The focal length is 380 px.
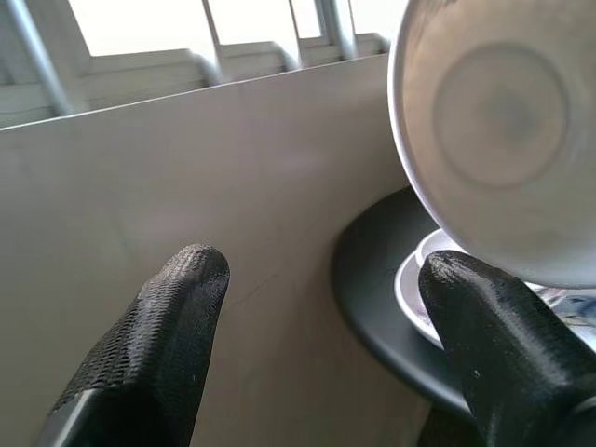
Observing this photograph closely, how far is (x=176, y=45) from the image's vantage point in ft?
1.535

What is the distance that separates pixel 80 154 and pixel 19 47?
12.9cm

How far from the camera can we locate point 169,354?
0.064 m

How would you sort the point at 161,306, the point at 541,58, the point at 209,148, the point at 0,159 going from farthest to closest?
the point at 209,148, the point at 0,159, the point at 541,58, the point at 161,306

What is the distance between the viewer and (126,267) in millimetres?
335

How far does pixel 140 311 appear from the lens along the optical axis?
0.230 ft

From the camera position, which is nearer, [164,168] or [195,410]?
[195,410]

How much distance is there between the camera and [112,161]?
1.062 feet

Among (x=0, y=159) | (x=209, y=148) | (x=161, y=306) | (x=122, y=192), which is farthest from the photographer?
(x=209, y=148)

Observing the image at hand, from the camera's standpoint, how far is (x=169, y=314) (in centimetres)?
6.9

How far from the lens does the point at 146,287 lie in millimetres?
78

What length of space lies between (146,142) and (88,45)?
0.456 ft

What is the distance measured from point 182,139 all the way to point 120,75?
0.372ft

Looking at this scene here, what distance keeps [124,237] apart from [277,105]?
0.253 m

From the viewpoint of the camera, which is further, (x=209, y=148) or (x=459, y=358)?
(x=209, y=148)

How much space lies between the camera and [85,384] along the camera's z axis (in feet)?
0.190

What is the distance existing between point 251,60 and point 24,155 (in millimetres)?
368

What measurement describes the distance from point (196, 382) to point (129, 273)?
294 millimetres

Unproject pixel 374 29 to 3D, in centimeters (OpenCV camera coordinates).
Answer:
(16.9, -43.5, 84.6)

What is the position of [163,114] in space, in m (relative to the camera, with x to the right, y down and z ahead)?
(-0.130, -0.103, 0.359)

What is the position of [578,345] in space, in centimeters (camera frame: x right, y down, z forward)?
(4.5, 2.0, 6.0)

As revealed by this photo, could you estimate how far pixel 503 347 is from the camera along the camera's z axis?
0.215 feet

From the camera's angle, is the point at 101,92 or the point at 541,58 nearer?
the point at 541,58
